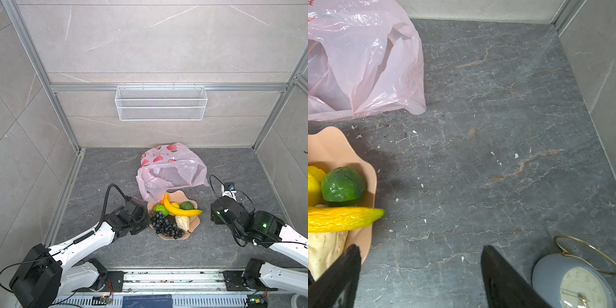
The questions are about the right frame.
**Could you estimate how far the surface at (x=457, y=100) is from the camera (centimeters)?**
approximately 39.5 cm

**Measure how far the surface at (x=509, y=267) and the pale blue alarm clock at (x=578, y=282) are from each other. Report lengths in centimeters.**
approximately 25.5 cm

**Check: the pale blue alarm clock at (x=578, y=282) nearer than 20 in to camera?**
yes

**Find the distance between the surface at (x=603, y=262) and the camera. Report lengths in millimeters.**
approximately 341 mm

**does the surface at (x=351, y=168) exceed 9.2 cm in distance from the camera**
yes

